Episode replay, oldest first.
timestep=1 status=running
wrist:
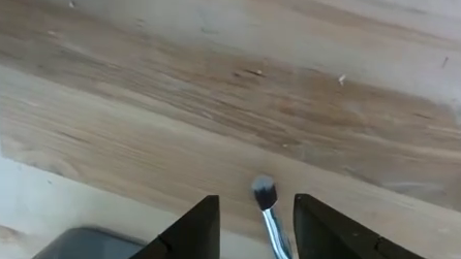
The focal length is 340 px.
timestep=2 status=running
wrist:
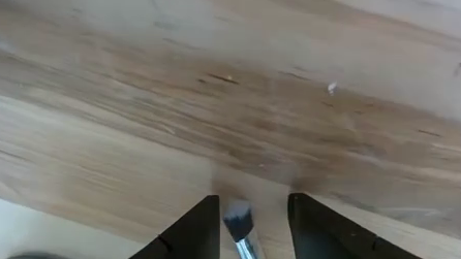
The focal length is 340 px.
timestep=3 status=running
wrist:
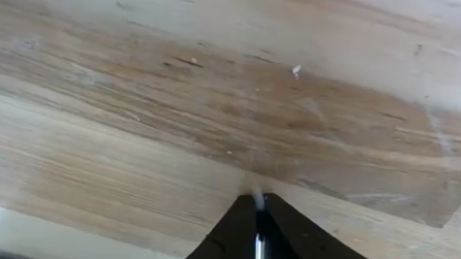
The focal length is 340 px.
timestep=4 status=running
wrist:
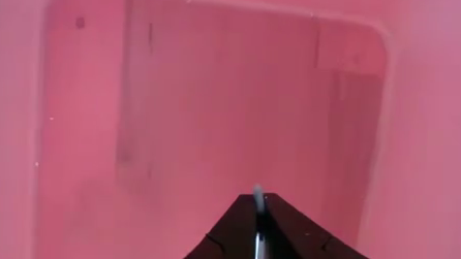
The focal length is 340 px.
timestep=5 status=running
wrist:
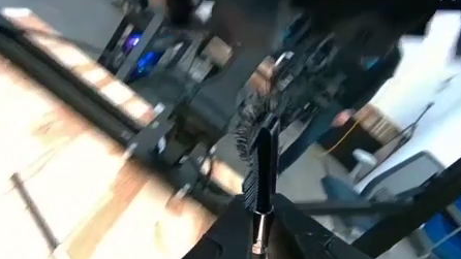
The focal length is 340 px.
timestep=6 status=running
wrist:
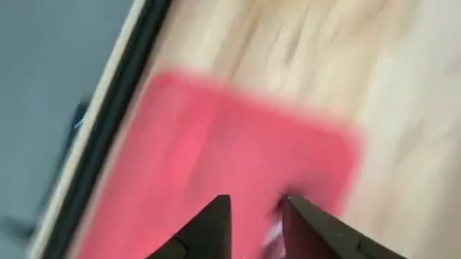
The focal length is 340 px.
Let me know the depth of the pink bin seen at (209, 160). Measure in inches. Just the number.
13.5

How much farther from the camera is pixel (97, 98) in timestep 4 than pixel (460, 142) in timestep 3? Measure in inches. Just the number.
2.7

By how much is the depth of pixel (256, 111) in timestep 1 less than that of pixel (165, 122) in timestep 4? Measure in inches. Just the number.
1.7

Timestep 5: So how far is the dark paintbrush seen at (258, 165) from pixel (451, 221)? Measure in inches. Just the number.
204.7

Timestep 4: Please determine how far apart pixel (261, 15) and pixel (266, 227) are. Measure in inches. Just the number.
4.3

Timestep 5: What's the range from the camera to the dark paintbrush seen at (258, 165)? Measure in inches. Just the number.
3.6

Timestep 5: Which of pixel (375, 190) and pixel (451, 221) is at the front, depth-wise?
pixel (375, 190)

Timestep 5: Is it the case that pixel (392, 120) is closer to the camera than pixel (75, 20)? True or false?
False.

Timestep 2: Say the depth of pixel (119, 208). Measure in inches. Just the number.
4.6

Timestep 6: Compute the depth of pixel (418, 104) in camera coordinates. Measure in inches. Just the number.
12.6

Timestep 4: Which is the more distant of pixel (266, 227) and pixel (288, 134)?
pixel (288, 134)

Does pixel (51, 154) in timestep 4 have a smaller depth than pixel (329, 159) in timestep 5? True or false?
True.

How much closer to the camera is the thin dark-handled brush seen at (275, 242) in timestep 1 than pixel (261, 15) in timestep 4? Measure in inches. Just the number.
0.9

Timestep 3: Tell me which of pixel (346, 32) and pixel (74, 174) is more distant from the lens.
pixel (74, 174)

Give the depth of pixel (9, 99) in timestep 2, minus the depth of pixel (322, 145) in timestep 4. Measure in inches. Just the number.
-2.5

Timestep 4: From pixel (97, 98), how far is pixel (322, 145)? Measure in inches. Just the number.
4.4

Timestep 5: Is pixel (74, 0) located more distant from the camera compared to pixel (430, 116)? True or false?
False.

